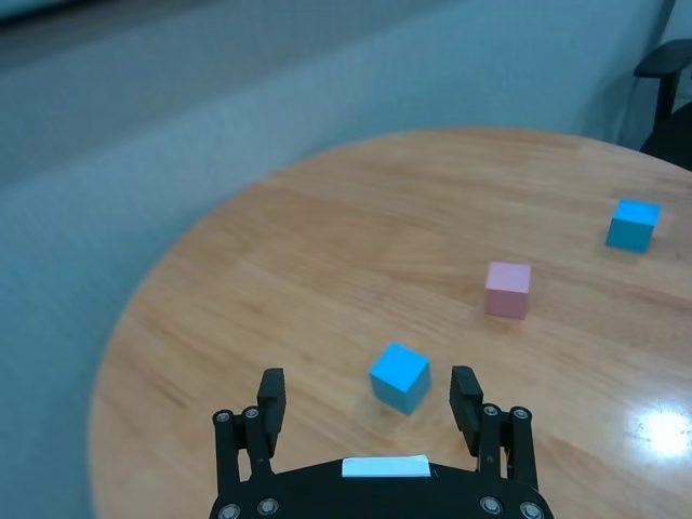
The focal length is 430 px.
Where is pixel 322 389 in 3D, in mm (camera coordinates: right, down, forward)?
(-14, 93, 314)

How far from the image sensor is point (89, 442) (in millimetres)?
318

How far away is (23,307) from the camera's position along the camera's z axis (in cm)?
46.1

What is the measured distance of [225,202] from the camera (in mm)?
548

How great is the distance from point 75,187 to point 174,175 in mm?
104

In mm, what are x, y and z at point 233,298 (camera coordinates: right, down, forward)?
(-104, 34, 407)

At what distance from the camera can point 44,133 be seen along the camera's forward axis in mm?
407

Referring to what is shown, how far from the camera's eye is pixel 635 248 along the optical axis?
1.158 ft

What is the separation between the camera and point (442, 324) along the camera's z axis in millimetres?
337

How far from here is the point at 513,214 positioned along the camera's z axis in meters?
0.42

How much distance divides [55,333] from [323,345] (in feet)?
1.17

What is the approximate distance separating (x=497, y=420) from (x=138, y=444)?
27.2 centimetres

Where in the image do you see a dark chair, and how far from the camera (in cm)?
[667, 91], 104.0 cm

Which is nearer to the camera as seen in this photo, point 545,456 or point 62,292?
point 545,456

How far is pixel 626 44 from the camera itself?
1.05m

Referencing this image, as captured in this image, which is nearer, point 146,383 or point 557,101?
point 146,383

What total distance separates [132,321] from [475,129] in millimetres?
474

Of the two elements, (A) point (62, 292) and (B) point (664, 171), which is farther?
(A) point (62, 292)
